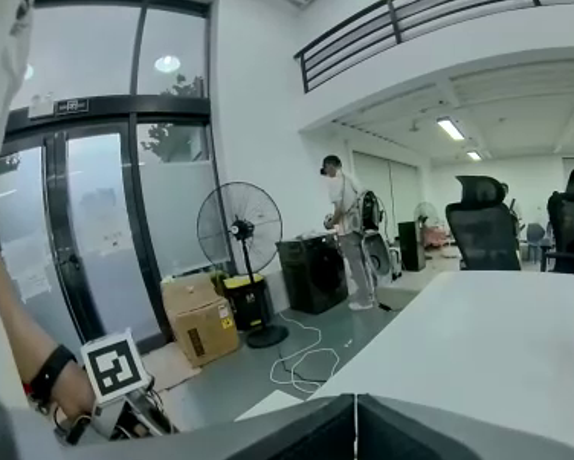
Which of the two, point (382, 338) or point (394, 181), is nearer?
point (382, 338)

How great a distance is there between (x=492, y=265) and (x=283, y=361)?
62.71 inches

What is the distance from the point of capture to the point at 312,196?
3.416 m

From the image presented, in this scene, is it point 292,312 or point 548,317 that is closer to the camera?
point 548,317

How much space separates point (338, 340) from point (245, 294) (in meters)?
1.143

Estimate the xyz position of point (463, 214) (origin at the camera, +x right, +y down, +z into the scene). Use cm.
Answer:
(79.8, -10.8, 86.7)

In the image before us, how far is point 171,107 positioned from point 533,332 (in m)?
3.538

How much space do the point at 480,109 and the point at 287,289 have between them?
3.862 metres

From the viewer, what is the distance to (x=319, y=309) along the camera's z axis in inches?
95.58

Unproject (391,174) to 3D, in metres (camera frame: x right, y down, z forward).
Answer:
(2.381, -1.387, 5.073)

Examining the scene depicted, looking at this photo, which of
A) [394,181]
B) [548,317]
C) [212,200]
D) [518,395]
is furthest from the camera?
[394,181]

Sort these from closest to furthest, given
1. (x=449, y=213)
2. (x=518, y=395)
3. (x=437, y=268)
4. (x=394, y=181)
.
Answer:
1. (x=518, y=395)
2. (x=449, y=213)
3. (x=437, y=268)
4. (x=394, y=181)

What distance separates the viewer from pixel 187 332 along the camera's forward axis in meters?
1.801

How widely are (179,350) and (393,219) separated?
15.717 feet

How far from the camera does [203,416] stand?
1.190 metres

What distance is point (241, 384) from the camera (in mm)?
1447

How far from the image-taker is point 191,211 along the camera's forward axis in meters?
2.844

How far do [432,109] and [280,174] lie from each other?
8.348 ft

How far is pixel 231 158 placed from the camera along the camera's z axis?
277.4 cm

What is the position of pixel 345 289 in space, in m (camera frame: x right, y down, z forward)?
(0.705, 0.723, 2.676)

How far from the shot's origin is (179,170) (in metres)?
2.806

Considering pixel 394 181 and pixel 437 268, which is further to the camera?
pixel 394 181

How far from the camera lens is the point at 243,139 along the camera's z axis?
288.2 centimetres
